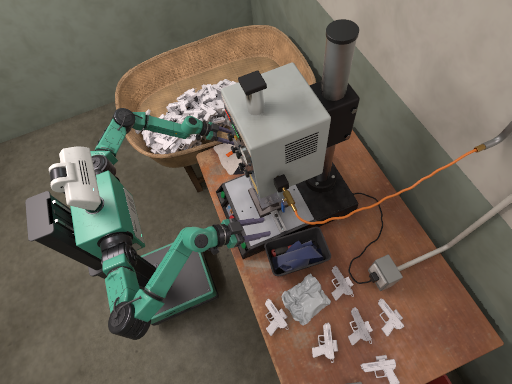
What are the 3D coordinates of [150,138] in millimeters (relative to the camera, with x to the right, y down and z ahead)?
(-626, -317, 1977)

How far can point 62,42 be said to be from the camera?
2460 mm

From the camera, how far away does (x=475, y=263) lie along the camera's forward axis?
4.339 ft

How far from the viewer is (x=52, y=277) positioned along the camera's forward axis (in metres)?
2.33

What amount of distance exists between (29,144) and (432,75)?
123.20 inches

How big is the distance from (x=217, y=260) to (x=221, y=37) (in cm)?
149.7

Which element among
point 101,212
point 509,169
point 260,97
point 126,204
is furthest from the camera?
point 126,204

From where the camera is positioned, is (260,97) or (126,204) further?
(126,204)

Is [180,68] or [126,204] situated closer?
[126,204]

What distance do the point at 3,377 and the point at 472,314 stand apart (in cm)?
260.9

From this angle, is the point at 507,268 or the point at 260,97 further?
the point at 507,268

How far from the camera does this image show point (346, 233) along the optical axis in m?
1.52

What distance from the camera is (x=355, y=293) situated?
139.9cm

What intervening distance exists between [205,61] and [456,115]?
1686 millimetres

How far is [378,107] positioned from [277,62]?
3.287 ft

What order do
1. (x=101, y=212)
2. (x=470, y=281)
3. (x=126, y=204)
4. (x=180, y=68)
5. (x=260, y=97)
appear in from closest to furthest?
1. (x=260, y=97)
2. (x=101, y=212)
3. (x=126, y=204)
4. (x=470, y=281)
5. (x=180, y=68)

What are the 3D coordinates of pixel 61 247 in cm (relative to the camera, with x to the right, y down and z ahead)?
(-66.8, 19.1, 114.5)

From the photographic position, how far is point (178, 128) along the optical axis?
1561 millimetres

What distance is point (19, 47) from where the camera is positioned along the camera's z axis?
2376mm

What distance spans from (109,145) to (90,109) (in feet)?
6.56

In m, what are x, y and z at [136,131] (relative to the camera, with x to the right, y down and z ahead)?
(-0.732, -0.371, 2.043)

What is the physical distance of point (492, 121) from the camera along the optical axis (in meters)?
0.99

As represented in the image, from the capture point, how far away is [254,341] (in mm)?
2013
